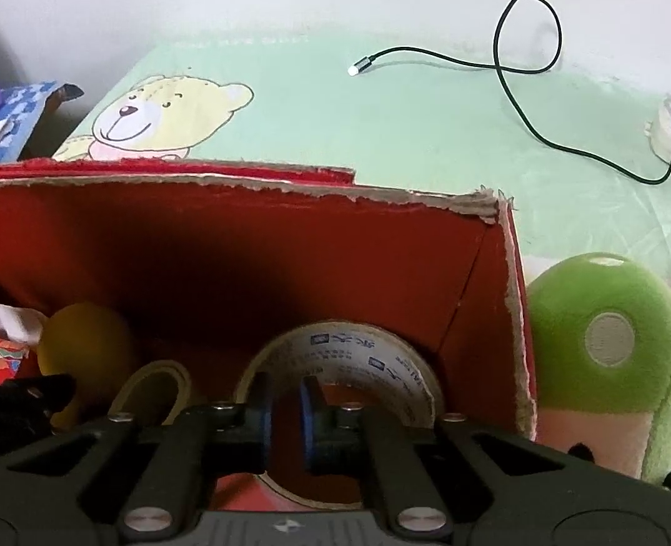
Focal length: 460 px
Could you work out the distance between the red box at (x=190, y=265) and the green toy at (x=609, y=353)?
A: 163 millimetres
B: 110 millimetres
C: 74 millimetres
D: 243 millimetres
A

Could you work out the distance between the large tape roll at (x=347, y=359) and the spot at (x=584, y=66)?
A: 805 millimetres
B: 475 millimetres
B

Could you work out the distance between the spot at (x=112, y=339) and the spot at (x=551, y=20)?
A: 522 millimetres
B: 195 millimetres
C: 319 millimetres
A

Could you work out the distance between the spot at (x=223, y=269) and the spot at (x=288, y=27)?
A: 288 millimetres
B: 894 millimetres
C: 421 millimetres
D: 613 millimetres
C

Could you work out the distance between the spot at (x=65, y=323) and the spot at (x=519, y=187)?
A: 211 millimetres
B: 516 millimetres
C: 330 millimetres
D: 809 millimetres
C

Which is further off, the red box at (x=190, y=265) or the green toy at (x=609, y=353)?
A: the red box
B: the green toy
A

